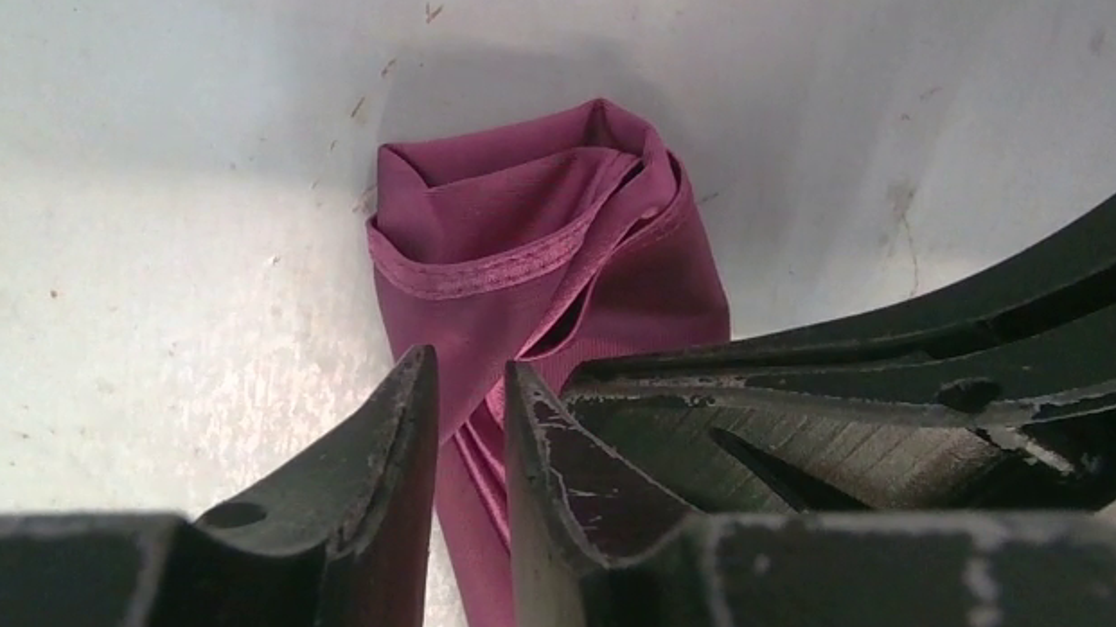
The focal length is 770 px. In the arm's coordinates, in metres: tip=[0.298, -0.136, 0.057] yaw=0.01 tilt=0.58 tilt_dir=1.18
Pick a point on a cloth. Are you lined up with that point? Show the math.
Cloth: at (540, 252)
Going straight down, the gripper lands at: (449, 351)
Offset right in the image ≈ 0.018 m
Offset up in the image ≈ 0.021 m
Image right, in the arm's axes = (cos(yaw), sin(yaw)) = (cos(0.01), sin(0.01)) = (1.000, 0.010)
Image up, in the arm's axes = (-sin(yaw), cos(yaw)) = (-0.010, 1.000)
Move = offset right × image right + offset up × image up = 0.018 × (1.000, 0.010) + 0.021 × (-0.010, 1.000) = (0.018, 0.021) m
Goal = tip + move = (0.298, -0.136) + (0.018, 0.021) = (0.316, -0.115) m
Length of the move = √(0.018² + 0.021²) = 0.028 m
Lined up (within 0.02 m)? 0.028 ≥ 0.02, so no
